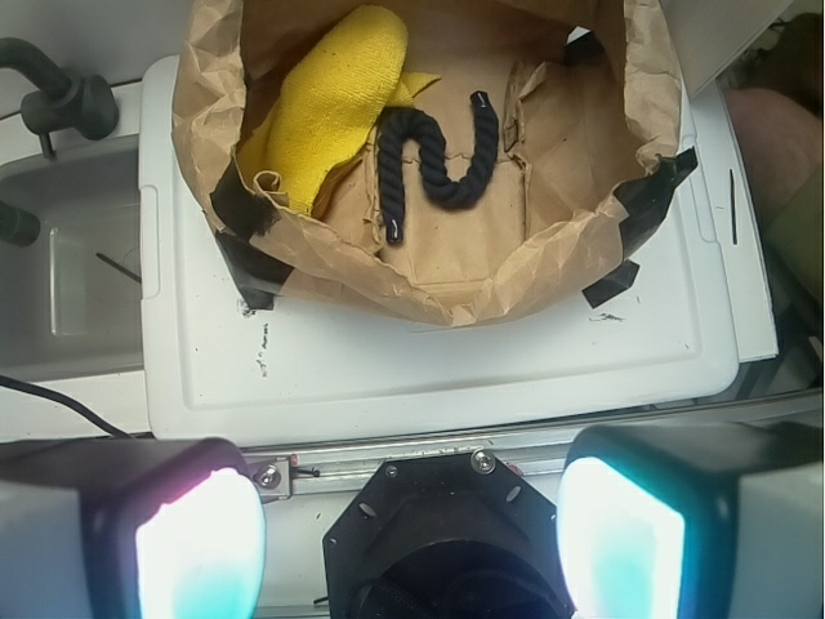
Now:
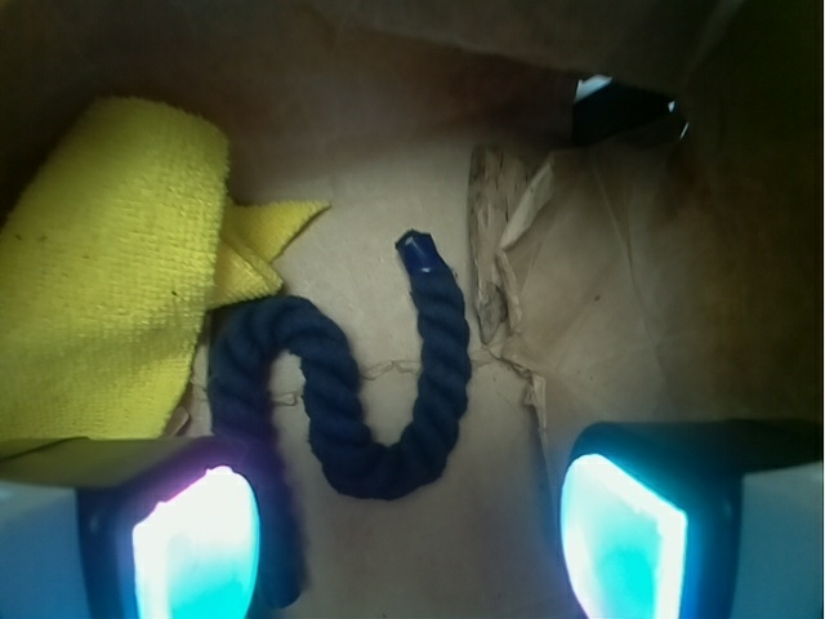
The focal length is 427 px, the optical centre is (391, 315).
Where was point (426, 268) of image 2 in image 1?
[483, 105]
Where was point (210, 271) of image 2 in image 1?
[396, 81]
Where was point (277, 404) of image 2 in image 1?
[404, 161]
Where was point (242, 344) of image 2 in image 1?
[396, 125]
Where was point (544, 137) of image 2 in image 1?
[549, 61]
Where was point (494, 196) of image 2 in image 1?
[519, 80]
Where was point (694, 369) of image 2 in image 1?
[609, 180]
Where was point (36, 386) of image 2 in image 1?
[307, 120]
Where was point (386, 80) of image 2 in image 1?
[478, 21]
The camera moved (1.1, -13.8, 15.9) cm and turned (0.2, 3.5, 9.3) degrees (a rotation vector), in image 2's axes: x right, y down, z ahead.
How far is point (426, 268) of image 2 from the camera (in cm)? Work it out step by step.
Same point in image 1: (483, 105)
Lens distortion: small
Corrected for the turn = (483, 105) rotated by (-0.2, -3.5, -9.3) degrees = (422, 99)
Disparity in y = 99 - 268 = -169 px
Pixels from centre = 99 - 315 = -216 px
Depth = (focal length * move down - pixels from centre * move ahead) / disparity = (427 * (-13.8) - (-216) * 15.9) / (-169) = (-5892.6 - (-3434.4)) / (-169) = -2458.2 / (-169) = 14.5 cm
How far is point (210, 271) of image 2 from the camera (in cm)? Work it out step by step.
Same point in image 1: (396, 81)
Lens distortion: small
Corrected for the turn = (396, 81) rotated by (-0.2, -3.5, -9.3) degrees = (332, 86)
Disparity in y = 86 - 271 = -185 px
Pixels from centre = 86 - 315 = -229 px
Depth = (focal length * move down - pixels from centre * move ahead) / disparity = (427 * (-13.8) - (-229) * 15.9) / (-185) = (-5892.6 - (-3641.1)) / (-185) = -2251.5 / (-185) = 12.2 cm
